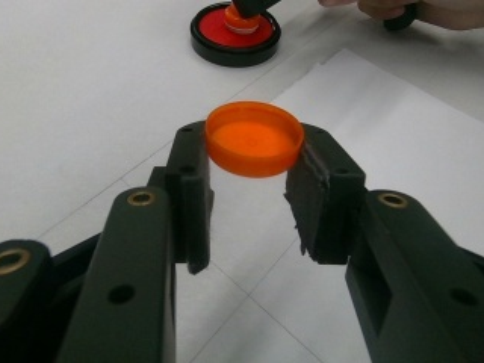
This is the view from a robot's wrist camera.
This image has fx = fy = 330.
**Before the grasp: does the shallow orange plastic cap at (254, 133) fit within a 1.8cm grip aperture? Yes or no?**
no

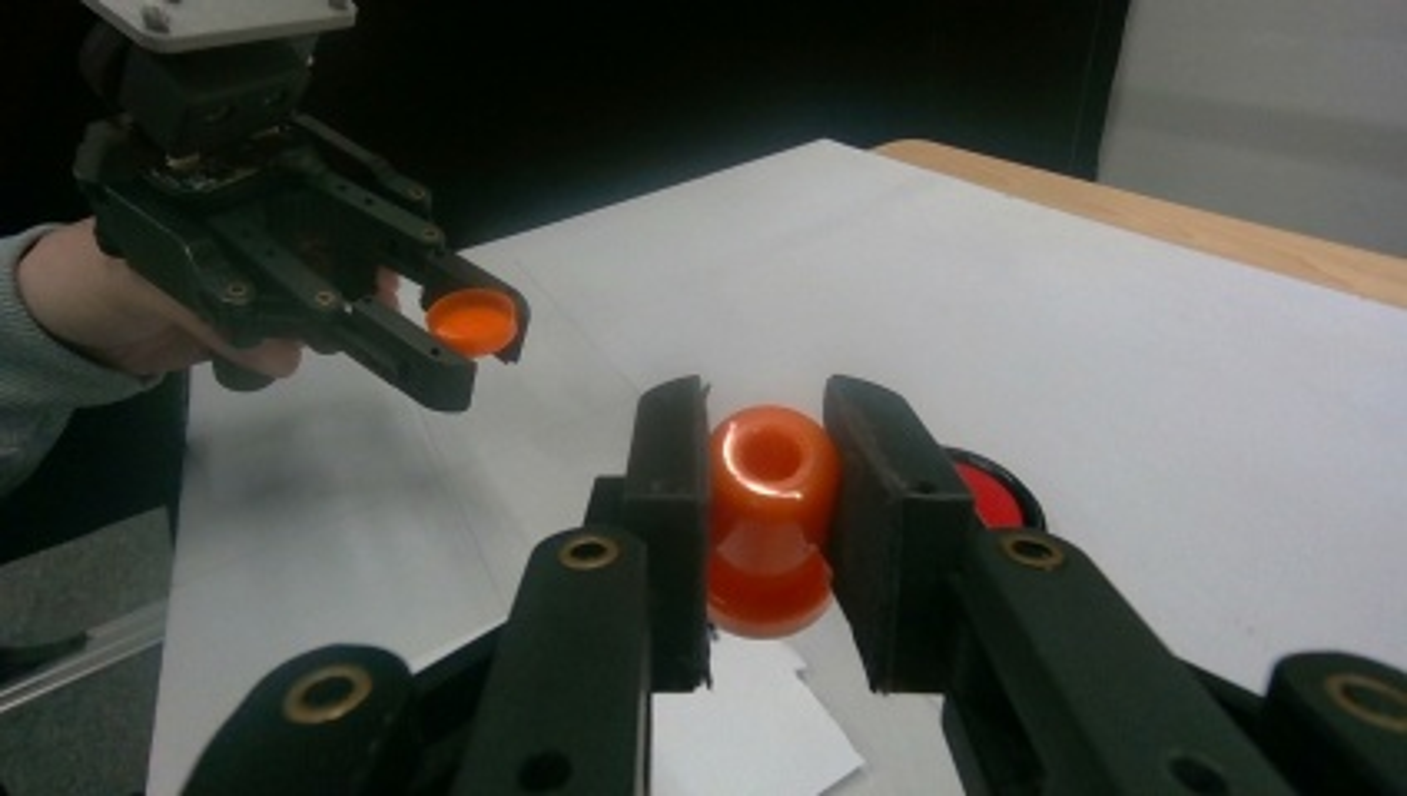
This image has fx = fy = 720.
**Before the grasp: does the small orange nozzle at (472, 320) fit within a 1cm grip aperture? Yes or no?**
no

